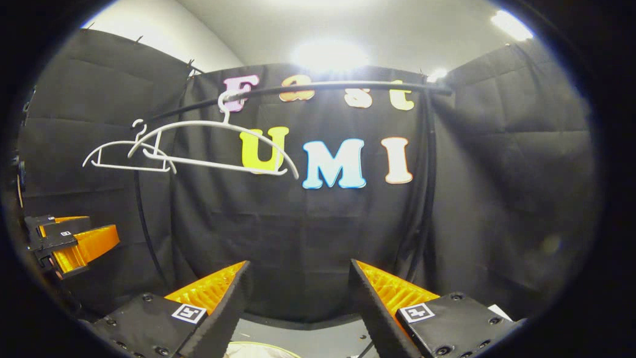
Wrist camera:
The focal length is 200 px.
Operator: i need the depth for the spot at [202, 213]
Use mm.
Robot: around 994 millimeters
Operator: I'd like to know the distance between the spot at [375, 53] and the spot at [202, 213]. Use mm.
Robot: around 3148 millimeters
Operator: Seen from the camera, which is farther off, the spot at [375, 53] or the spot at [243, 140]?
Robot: the spot at [375, 53]
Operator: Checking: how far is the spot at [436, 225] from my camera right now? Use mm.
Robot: around 853 millimeters
